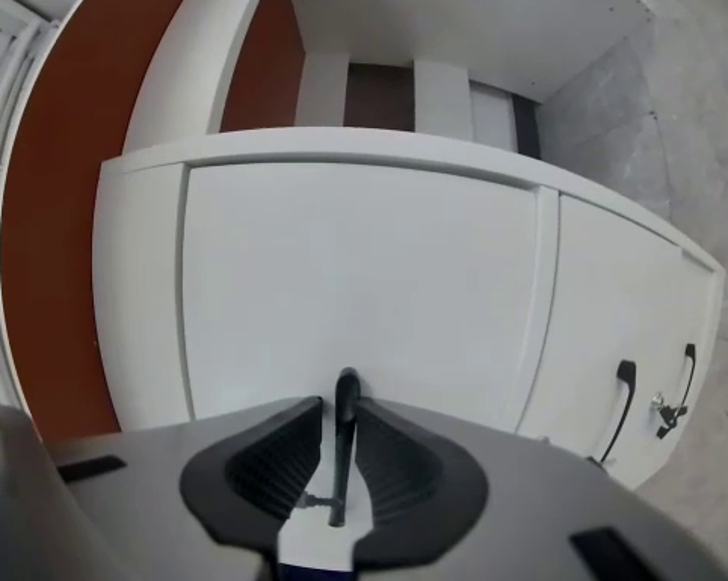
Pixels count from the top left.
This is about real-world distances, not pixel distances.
**Question:** Measure the spot at pixel [204, 332] to the spot at pixel [440, 406], straight line.
**Answer:** About 11.6 cm.

**Question:** Depth of the spot at pixel [440, 406] from the viewer?
**Answer:** It's 9.8 cm away.

**Question:** How far is the spot at pixel [204, 332] from where the picture was taken?
**Answer:** 9.3 cm or so.

**Question:** If I'm looking through this camera, how far away is the spot at pixel [308, 168]?
**Answer:** Depth: 9.0 cm.

**Question:** How much distance lies between the spot at pixel [242, 269] and the spot at pixel [453, 343], point to point?
**Answer:** Roughly 9.7 cm in a straight line.

